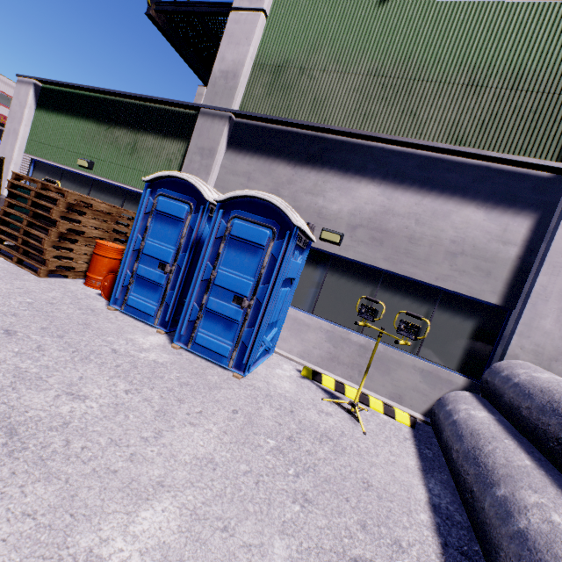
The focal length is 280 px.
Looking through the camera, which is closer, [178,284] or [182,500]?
[182,500]

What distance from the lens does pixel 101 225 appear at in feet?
22.4

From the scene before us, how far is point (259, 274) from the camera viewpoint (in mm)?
4539

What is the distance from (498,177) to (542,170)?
2.12ft

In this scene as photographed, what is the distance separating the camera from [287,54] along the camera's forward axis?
677 centimetres

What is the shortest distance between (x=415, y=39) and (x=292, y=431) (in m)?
7.78

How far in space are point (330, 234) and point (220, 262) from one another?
253 centimetres

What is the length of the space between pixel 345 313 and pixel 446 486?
3302 millimetres

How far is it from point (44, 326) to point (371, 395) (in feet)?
18.8

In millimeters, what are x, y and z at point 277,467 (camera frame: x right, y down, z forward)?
(-32, 1938, 2918)

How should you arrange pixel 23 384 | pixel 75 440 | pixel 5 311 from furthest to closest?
pixel 5 311 → pixel 23 384 → pixel 75 440

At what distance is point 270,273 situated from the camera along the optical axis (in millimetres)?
4551

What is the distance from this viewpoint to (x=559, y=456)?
280 cm

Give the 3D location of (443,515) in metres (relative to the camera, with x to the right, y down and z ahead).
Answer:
(1.76, 2.55, 3.04)

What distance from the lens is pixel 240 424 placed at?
11.2 feet

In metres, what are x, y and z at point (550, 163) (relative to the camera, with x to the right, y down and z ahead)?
(4.62, -2.01, 4.82)

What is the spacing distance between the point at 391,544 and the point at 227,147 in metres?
7.81

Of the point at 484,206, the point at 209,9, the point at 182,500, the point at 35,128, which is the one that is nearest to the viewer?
the point at 182,500

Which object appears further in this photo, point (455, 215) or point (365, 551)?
point (455, 215)

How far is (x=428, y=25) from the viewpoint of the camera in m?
5.77

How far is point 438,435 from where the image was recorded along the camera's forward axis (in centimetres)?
432

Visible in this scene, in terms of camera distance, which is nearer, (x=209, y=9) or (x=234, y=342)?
(x=234, y=342)

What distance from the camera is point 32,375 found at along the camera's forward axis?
3.02 m
